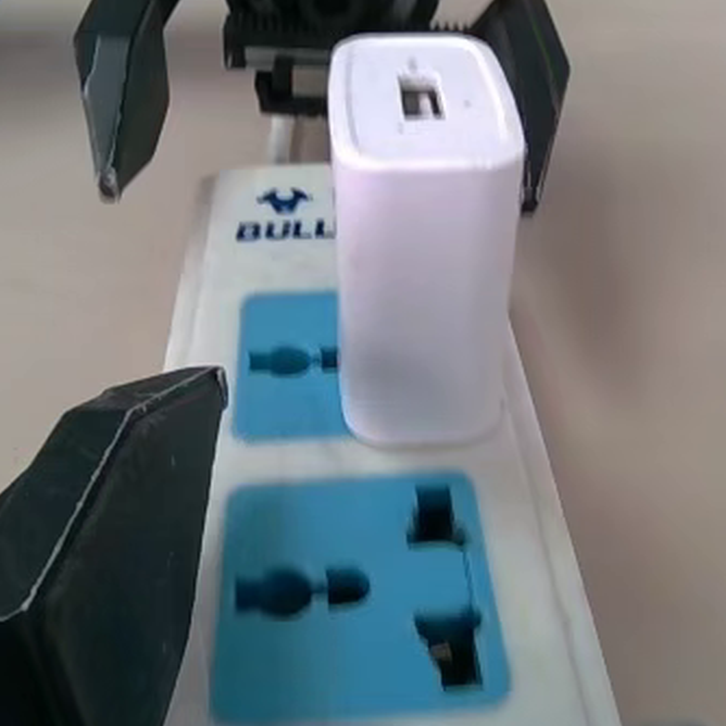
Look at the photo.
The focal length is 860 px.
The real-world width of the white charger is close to two centimetres.
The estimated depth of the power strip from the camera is eleven centimetres.
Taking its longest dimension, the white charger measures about six centimetres.
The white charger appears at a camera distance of twelve centimetres.
